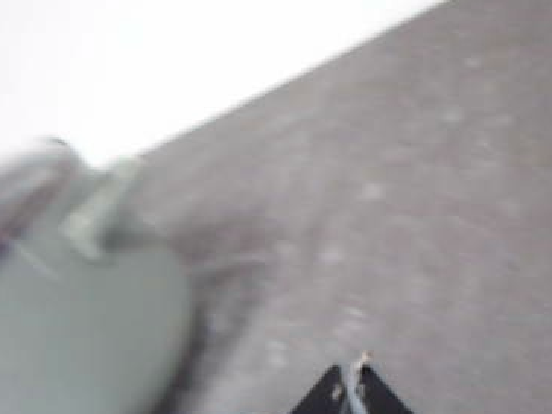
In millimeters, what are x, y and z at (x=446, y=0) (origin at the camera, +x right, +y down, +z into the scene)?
(177, -214, 715)

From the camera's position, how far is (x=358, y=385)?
11.9 centimetres

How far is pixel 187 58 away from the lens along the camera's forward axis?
828mm

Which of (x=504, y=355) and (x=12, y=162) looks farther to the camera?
(x=12, y=162)

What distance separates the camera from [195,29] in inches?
31.55

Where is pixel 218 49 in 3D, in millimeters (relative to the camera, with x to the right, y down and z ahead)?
(-65, -179, 810)

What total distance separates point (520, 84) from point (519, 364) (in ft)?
0.855

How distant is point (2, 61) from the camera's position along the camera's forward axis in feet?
2.907

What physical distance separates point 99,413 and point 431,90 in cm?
35.8

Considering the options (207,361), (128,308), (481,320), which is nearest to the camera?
(481,320)

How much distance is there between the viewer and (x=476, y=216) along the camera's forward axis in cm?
38.1

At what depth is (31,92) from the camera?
2.971ft

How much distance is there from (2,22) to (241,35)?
28.2 centimetres

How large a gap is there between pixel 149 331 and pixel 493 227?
0.199 metres

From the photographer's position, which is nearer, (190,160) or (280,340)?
(280,340)

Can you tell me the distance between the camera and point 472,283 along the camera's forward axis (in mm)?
338

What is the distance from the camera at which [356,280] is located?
40.2 cm

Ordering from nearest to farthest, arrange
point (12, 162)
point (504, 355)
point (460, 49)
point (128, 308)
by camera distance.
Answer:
point (504, 355) → point (128, 308) → point (12, 162) → point (460, 49)

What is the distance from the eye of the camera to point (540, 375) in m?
0.269

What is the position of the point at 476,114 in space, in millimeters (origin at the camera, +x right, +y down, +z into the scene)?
(142, -66, 480)

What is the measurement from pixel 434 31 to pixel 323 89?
12.6 centimetres

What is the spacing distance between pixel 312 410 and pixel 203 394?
0.309m

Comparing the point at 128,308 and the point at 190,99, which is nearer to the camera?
the point at 128,308
